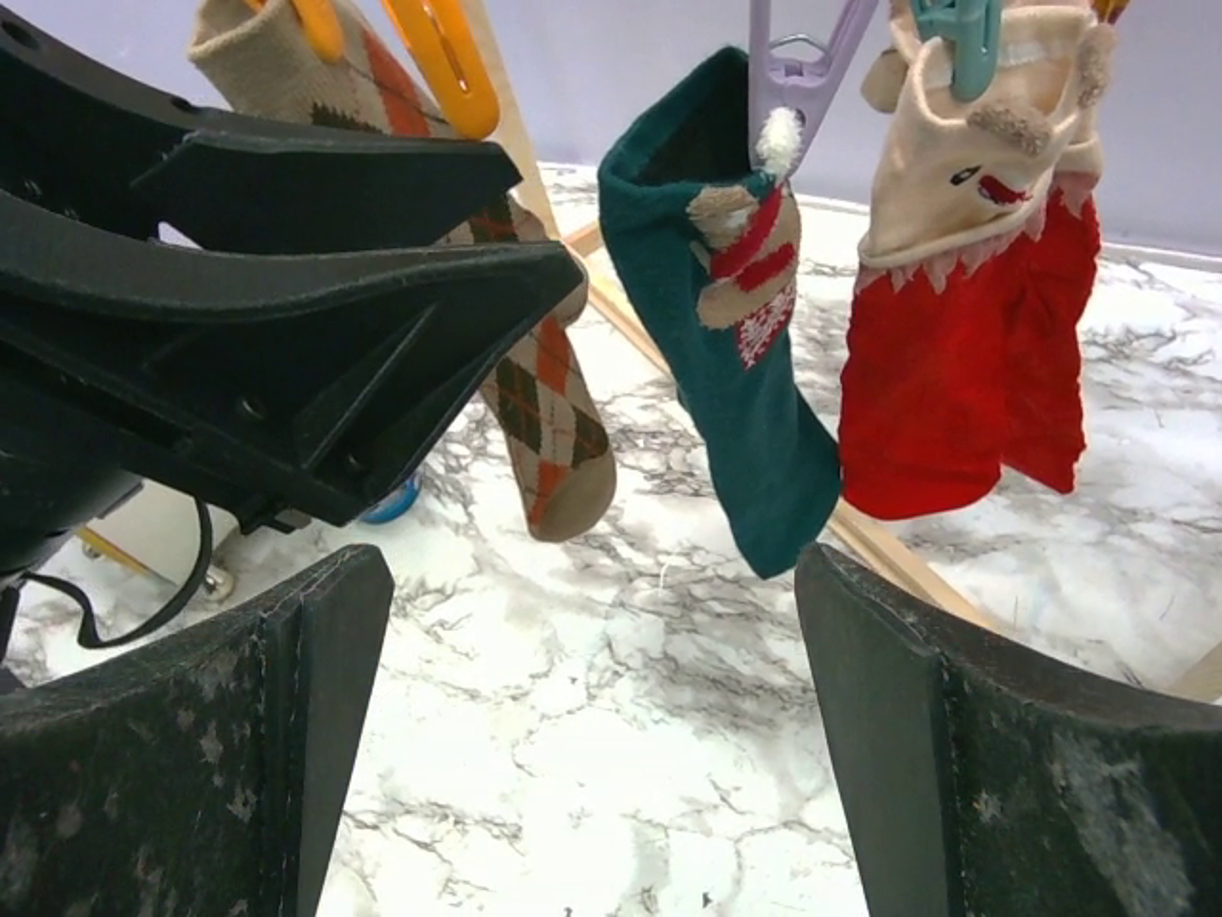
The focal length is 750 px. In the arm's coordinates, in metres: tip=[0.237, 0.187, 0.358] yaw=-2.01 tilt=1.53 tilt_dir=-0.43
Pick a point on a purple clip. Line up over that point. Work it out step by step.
Purple clip: pixel (795, 85)
Where the gripper would land: (748, 866)
Error right in the image ≈ 0.059 m
Error up in the image ≈ 0.108 m
Image right, in the arm's axes = (cos(yaw), sin(yaw)) = (cos(-2.01), sin(-2.01)) = (-0.425, -0.905)
Image up, in the arm's axes = (-sin(yaw), cos(yaw)) = (0.905, -0.425)
Move = error right × image right + error up × image up = 0.059 × (-0.425, -0.905) + 0.108 × (0.905, -0.425) = (0.073, -0.099) m
Goal = tip + move = (0.237, 0.187) + (0.073, -0.099) = (0.310, 0.088) m
Distance to move = √(0.073² + (-0.099)²) = 0.123 m
Already lined up (within 0.02 m)? 0.123 ≥ 0.02, so no
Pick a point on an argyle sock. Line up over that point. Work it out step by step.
Argyle sock: pixel (256, 56)
Where the gripper would land: (748, 866)
Error right in the image ≈ -0.083 m
Error up in the image ≈ 0.141 m
Image right, in the arm's axes = (cos(yaw), sin(yaw)) = (cos(-2.01), sin(-2.01)) = (-0.425, -0.905)
Image up, in the arm's axes = (-sin(yaw), cos(yaw)) = (0.905, -0.425)
Move = error right × image right + error up × image up = -0.083 × (-0.425, -0.905) + 0.141 × (0.905, -0.425) = (0.163, 0.015) m
Goal = tip + move = (0.237, 0.187) + (0.163, 0.015) = (0.400, 0.202) m
Distance to move = √(0.163² + 0.015²) = 0.164 m
Already lined up (within 0.02 m)? 0.164 ≥ 0.02, so no
